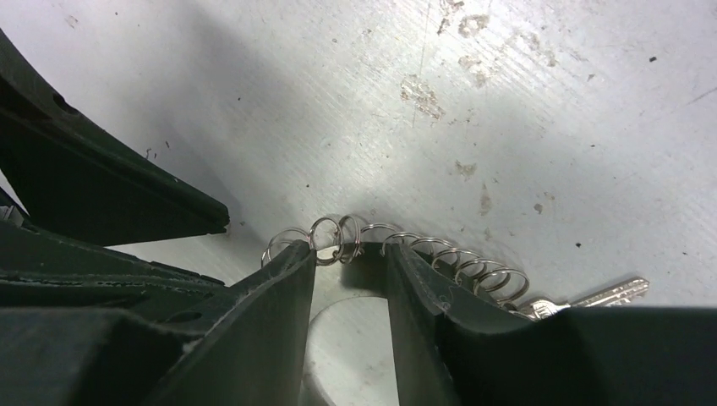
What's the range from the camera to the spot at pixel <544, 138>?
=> 141 mm
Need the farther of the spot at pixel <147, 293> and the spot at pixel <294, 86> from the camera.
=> the spot at pixel <294, 86>
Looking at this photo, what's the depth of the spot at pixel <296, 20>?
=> 161 mm
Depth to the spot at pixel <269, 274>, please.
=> 101 mm
